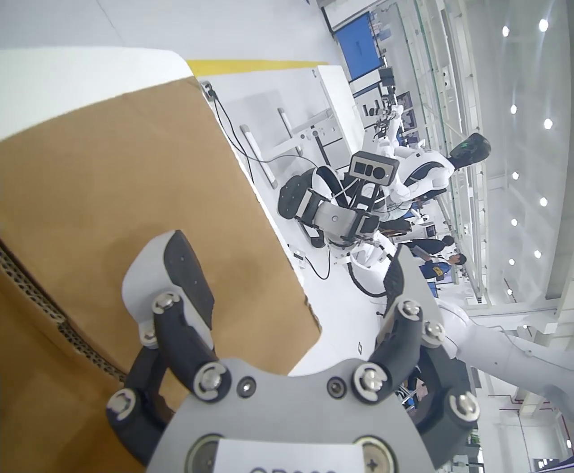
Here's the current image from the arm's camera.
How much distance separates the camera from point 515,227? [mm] 4656
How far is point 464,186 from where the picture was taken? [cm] 503.3
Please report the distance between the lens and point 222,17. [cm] 160.0
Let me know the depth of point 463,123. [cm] 466.8
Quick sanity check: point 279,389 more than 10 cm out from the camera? No
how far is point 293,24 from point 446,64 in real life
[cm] 391.7
